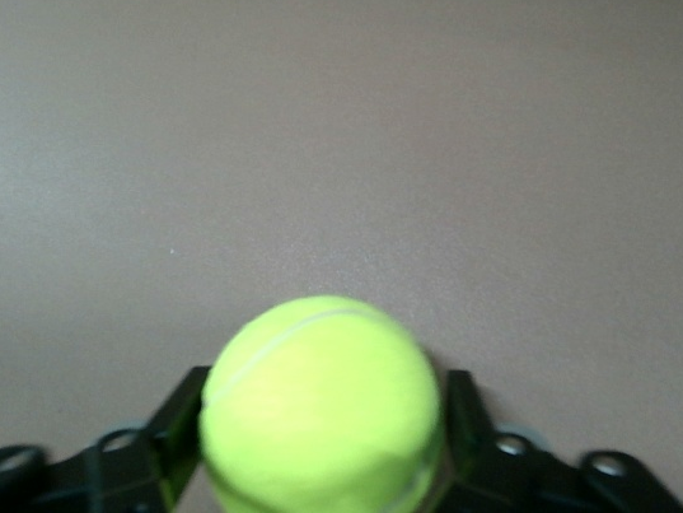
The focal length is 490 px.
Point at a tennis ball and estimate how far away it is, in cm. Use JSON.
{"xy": [319, 416], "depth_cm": 11.4}
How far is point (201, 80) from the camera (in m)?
0.238
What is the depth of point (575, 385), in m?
0.152
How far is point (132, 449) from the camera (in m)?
0.109
